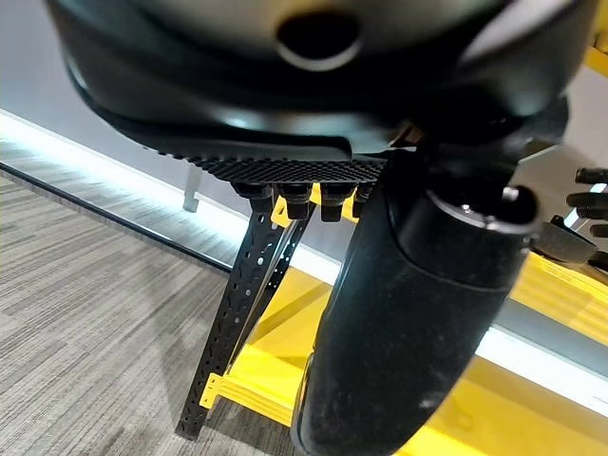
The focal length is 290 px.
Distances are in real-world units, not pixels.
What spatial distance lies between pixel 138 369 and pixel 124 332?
0.107 m

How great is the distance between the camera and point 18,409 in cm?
46.6

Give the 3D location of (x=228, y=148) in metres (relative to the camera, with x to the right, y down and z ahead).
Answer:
(-0.020, -0.021, 0.063)

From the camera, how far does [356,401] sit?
0.240 ft

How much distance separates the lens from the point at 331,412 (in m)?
0.077

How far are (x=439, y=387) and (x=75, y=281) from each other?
93.2cm

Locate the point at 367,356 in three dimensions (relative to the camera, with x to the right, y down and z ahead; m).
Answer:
(0.012, 0.028, 0.071)

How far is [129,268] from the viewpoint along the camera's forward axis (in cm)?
83.1

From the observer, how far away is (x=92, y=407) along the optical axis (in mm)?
520

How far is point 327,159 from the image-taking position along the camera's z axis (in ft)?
0.220

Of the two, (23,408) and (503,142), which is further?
(23,408)

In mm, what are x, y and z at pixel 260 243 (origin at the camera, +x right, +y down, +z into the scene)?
(-82, 2, 404)

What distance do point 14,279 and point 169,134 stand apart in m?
0.923

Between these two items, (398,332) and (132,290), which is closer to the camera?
(398,332)

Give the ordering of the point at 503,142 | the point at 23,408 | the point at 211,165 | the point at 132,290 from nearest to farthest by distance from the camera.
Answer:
the point at 503,142, the point at 211,165, the point at 23,408, the point at 132,290

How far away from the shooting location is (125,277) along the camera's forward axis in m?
0.800

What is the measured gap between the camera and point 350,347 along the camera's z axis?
73 millimetres

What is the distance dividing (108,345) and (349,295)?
761mm

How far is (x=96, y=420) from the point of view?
50.6cm

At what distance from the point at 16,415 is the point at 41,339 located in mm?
163

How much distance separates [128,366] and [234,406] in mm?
241

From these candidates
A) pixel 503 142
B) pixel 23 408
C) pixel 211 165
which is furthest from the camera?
pixel 23 408
